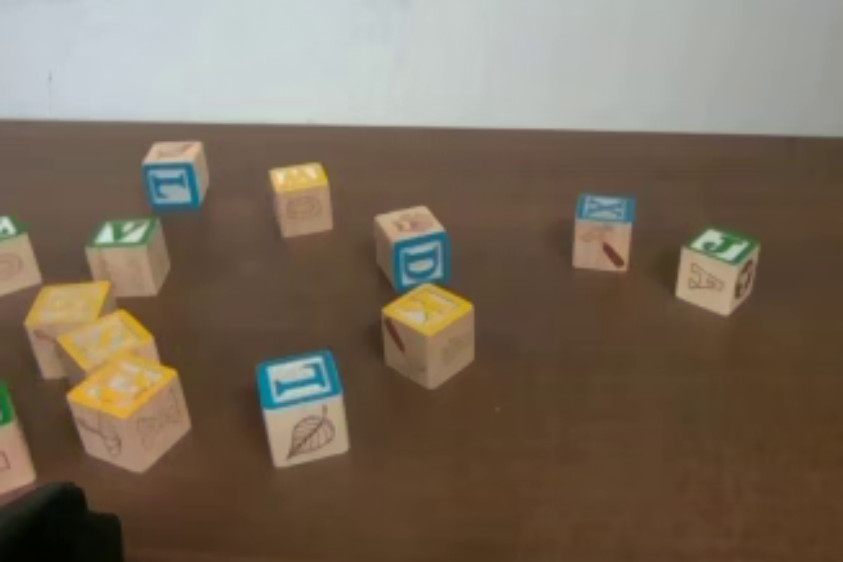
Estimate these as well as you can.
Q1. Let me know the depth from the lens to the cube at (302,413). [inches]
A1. 12.7 inches

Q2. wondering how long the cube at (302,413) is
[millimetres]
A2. 42 millimetres

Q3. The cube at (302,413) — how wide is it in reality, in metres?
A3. 0.030 metres

